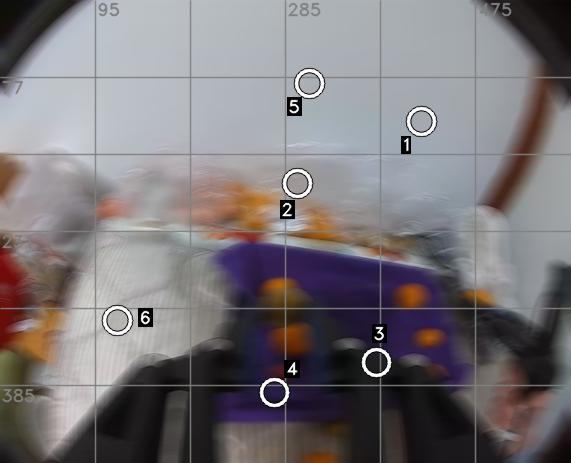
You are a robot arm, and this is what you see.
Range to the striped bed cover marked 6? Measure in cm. 20 centimeters
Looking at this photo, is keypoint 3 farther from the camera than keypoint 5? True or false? False
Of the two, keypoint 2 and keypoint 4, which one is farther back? Keypoint 2
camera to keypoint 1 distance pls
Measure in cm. 31 centimeters
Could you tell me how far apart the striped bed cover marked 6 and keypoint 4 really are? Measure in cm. 20 centimeters
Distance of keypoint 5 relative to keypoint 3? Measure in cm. 36 centimeters
